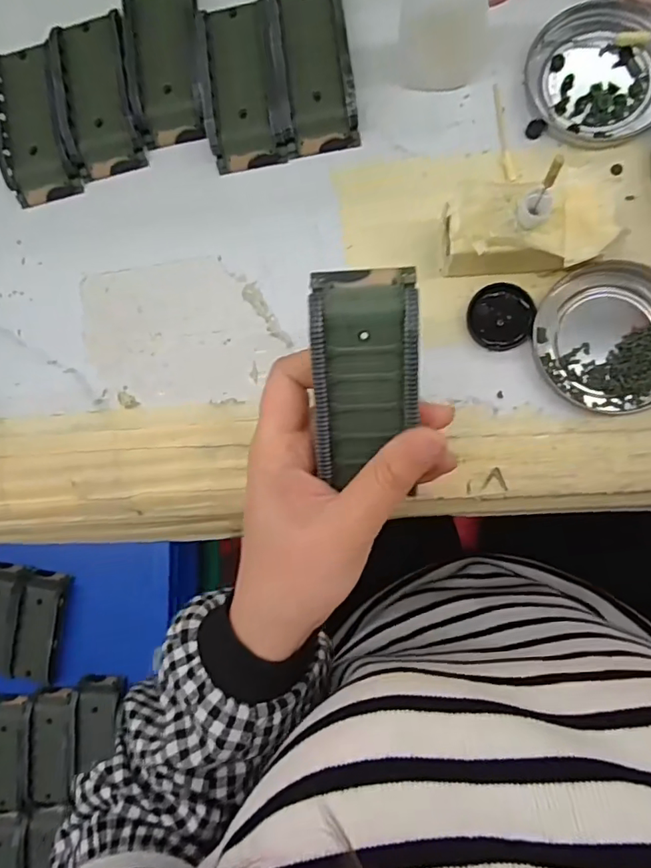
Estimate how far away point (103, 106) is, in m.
0.308
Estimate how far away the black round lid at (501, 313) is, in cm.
28.4
